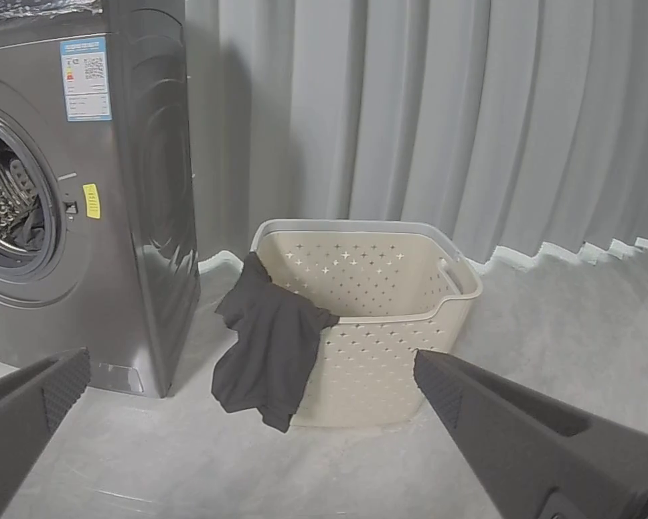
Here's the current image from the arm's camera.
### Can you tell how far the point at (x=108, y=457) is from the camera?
Roughly 568 mm.

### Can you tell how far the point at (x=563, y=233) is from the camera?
Roughly 1347 mm.

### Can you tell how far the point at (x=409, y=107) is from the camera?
Roughly 946 mm.

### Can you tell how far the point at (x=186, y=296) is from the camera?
Roughly 826 mm.

